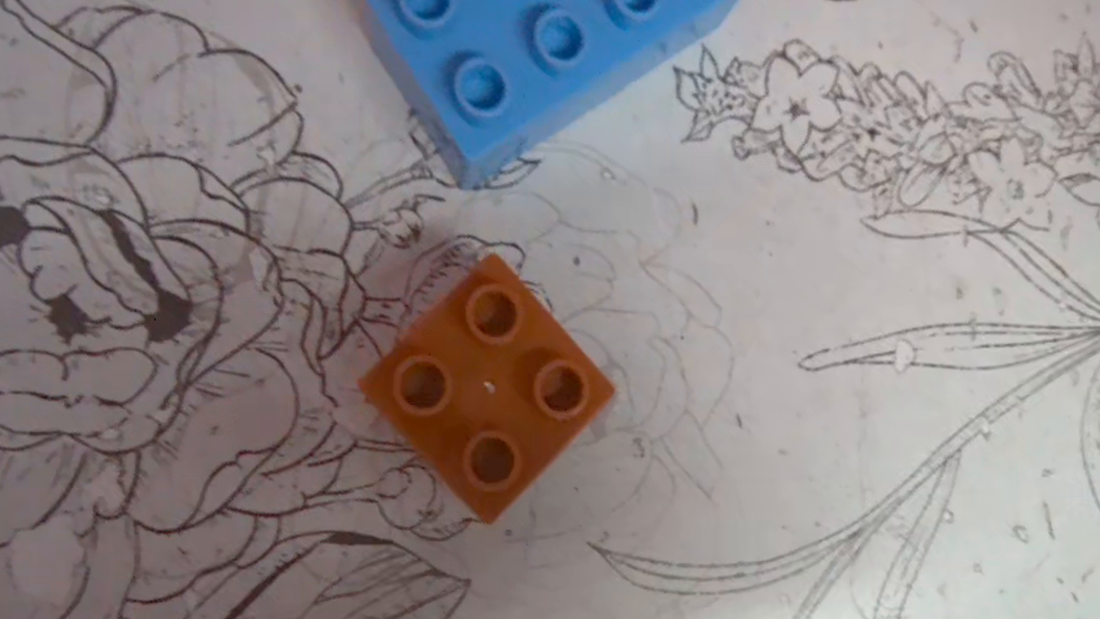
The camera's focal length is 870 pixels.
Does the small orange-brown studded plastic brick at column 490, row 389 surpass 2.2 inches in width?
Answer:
no
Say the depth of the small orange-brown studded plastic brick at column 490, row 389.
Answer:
Looks like 5.9 inches.
